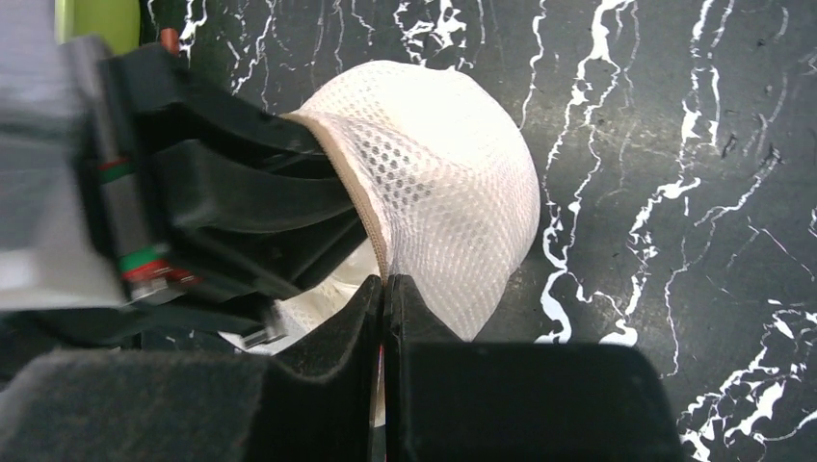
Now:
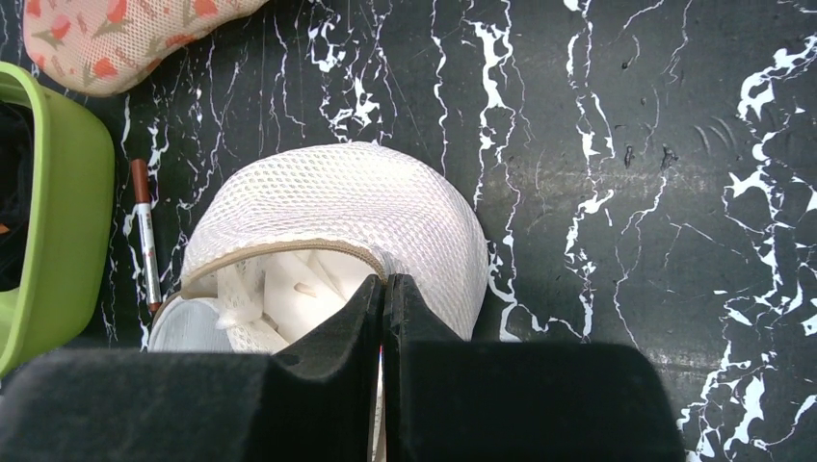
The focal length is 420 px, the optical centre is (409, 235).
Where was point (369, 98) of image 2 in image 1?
[455, 15]
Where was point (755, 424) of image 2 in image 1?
[761, 421]
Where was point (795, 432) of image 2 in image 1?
[795, 434]
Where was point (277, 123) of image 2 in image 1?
[341, 21]
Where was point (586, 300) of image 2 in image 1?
[637, 282]
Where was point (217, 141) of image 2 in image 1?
[266, 26]
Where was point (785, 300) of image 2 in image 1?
out of view
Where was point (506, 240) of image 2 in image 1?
[572, 206]
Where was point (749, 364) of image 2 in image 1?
[776, 370]
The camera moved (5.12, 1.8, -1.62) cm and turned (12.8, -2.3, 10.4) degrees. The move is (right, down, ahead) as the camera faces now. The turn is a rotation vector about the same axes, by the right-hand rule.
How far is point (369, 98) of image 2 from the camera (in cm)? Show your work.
Match in image 1: (455, 15)
Lens distortion: small
Corrected for the turn = (455, 15) rotated by (-12.8, 2.3, -10.4) degrees = (438, 117)
Disparity in x = 438 - 369 = 69 px
Pixels from centre = 438 - 409 = 29 px
Depth = (focal length · move right - pixels from centre · move ahead) / disparity = (420 · 5.12 - 29 · (-1.62)) / 69 = (2150.4 - (-46.98)) / 69 = 2197.38 / 69 = 31.8 cm
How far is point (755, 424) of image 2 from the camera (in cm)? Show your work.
Match in image 1: (761, 421)
Lens distortion: small
Corrected for the turn = (761, 421) rotated by (-12.8, 2.3, -10.4) degrees = (879, 473)
Disparity in x = 879 - 755 = 124 px
Pixels from centre = 879 - 409 = 470 px
Depth = (focal length · move right - pixels from centre · move ahead) / disparity = (420 · 5.12 - 470 · (-1.62)) / 124 = (2150.4 - (-761.4)) / 124 = 2911.8 / 124 = 23.5 cm
